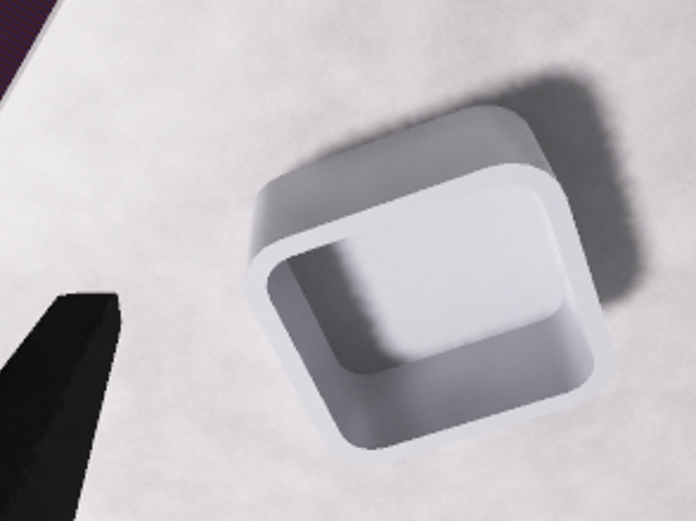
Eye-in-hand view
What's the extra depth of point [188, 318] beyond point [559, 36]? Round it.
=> 0.06 meters
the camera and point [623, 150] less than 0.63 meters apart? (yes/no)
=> yes
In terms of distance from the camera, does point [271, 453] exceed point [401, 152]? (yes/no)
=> yes
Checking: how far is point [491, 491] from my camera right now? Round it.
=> 0.43 meters
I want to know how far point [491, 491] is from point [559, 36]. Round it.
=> 0.22 meters
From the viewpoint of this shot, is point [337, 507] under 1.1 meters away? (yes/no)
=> yes
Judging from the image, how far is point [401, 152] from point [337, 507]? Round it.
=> 0.20 meters
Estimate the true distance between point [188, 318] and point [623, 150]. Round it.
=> 0.18 meters
